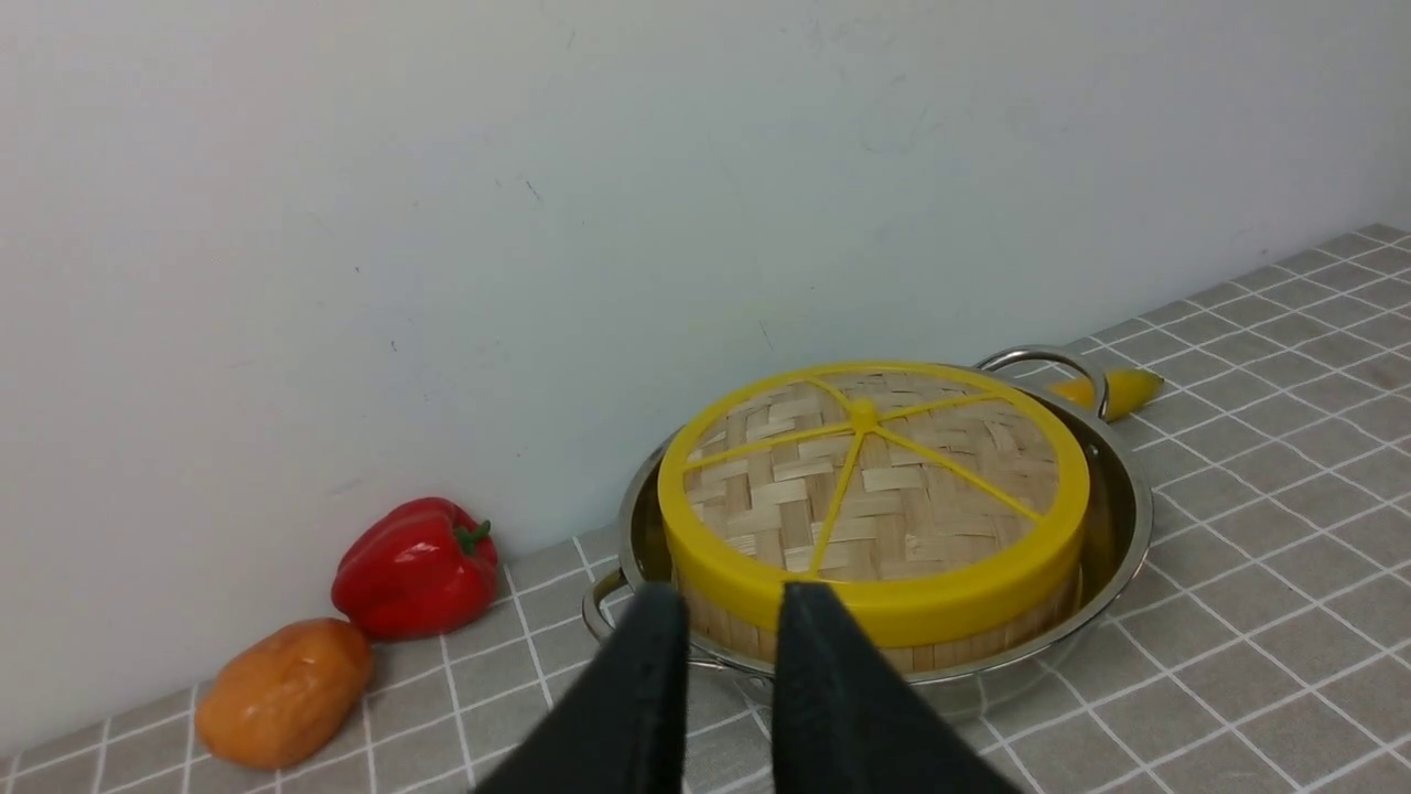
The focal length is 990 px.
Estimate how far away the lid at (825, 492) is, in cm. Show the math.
Actual size ≈ 21.1 cm
Endpoints: (660, 470), (1078, 528)
Size in pixels = sqrt((1078 - 660)^2 + (528 - 470)^2) = 422 px
Distance from the camera = focal length * actual size / size in pixels = 990 * 21.1 / 422 = 49.5 cm
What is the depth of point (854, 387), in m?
0.567
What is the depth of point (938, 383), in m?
0.577
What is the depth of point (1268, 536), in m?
0.562
